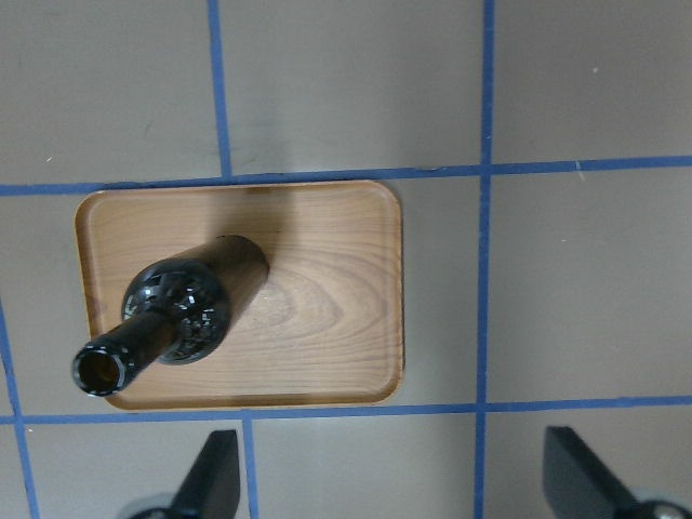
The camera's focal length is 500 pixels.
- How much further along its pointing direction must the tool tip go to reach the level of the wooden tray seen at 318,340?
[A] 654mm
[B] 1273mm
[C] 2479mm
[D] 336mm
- [D]
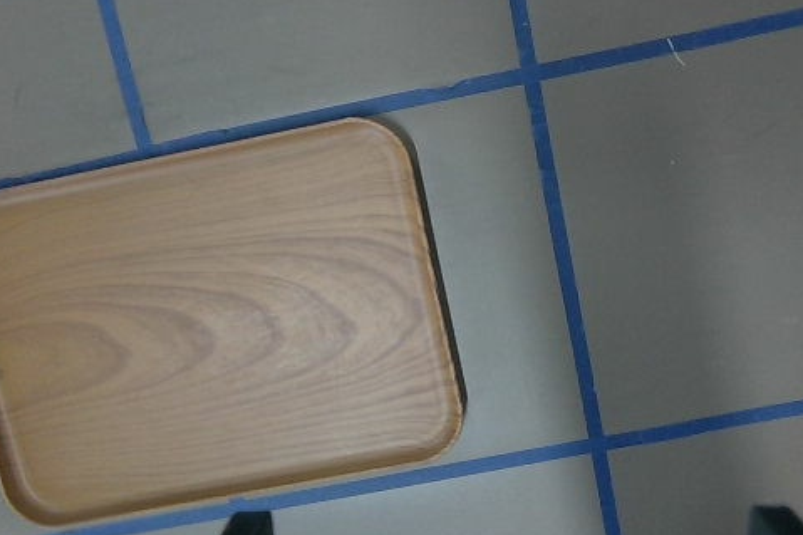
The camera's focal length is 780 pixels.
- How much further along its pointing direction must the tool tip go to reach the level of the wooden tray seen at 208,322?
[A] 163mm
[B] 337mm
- [B]
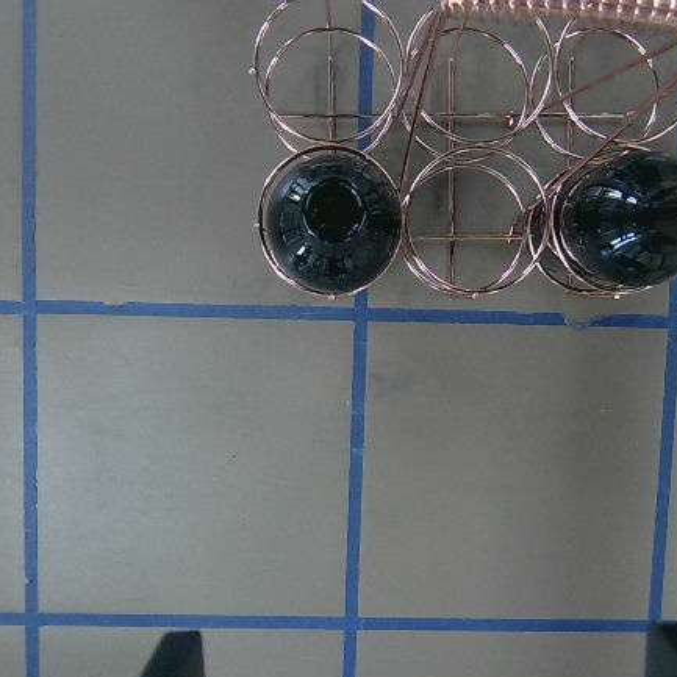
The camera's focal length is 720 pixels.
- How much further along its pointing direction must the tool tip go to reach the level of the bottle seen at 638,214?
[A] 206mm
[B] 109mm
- [A]
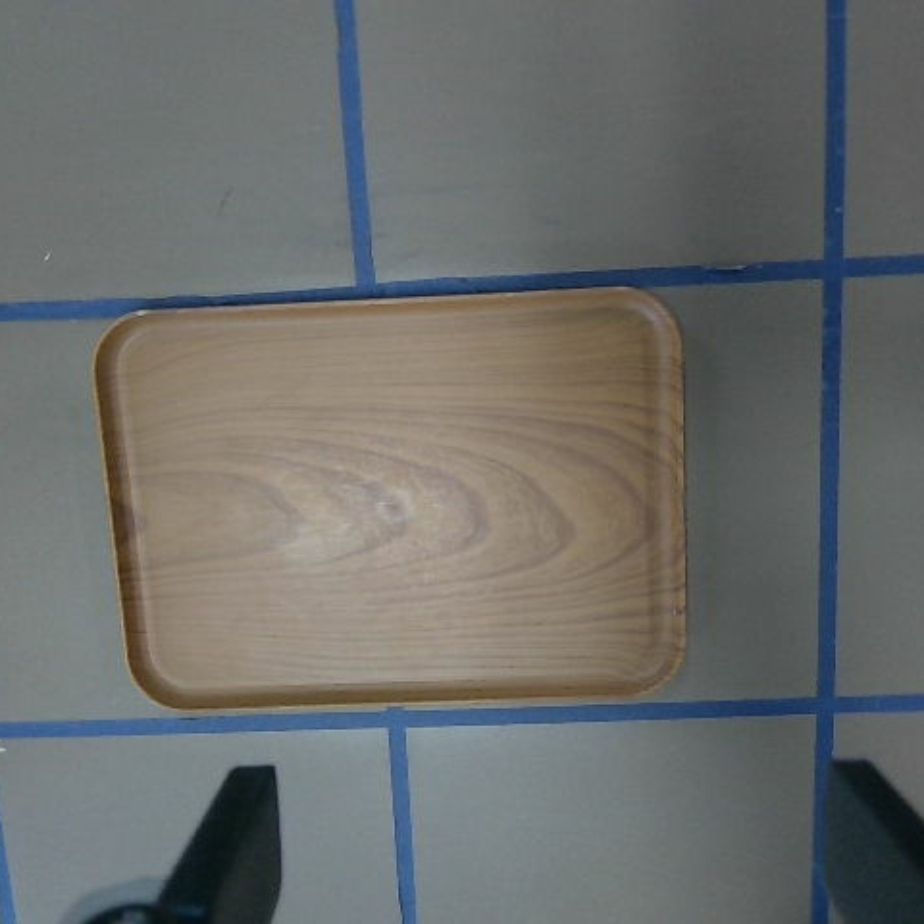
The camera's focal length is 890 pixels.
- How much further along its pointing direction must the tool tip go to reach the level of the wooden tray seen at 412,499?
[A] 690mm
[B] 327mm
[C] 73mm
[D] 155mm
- [B]
